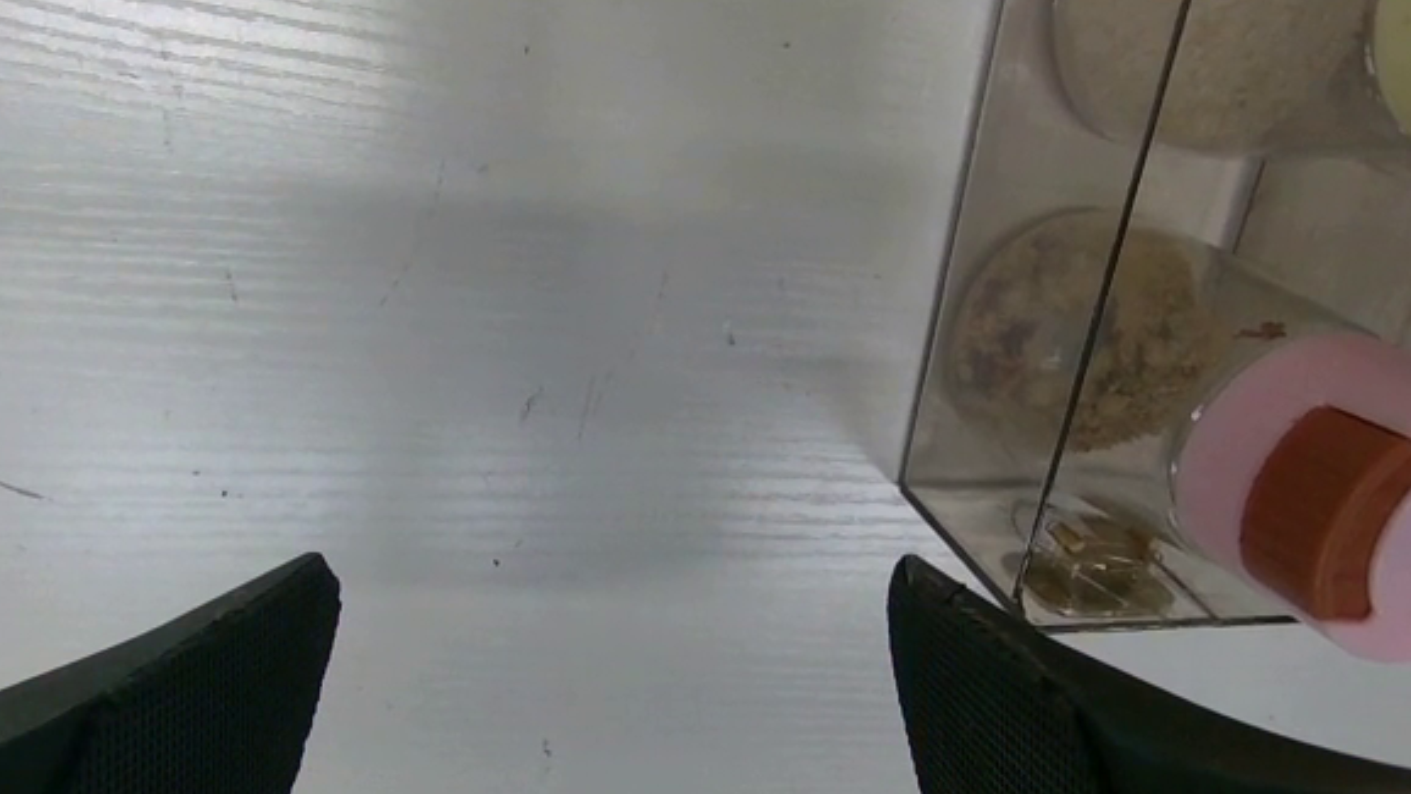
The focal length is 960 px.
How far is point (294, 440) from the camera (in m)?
0.218
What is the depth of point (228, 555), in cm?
22.6
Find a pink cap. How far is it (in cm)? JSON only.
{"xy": [1304, 462], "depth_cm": 14.5}
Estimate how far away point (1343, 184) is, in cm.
24.0
